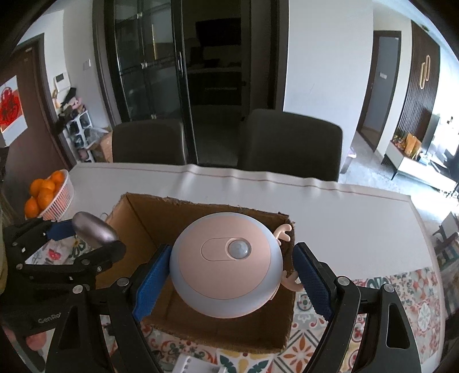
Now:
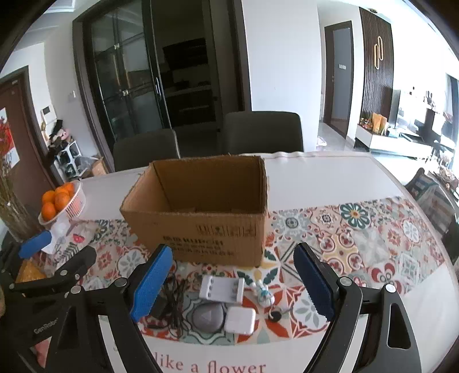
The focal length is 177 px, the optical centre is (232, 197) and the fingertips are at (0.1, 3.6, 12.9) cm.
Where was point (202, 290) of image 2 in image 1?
[177, 367]
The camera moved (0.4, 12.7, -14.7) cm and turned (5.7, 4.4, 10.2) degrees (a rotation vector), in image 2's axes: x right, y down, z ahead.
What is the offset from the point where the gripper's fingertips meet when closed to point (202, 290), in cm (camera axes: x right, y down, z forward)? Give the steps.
Same point in image 1: (177, 367)
Lens distortion: too large to triangulate
Estimated depth ≈ 27.5 cm
Right of the camera ≈ -5.1 cm
Down from the camera ≈ 16.1 cm
From the fingertips = (right, down, depth) - fingertips = (-5.1, 16.1, 27.5) - (0.1, 3.6, 12.9) = (-5.2, 12.5, 14.6) cm
Is that point where the fingertips would close? no
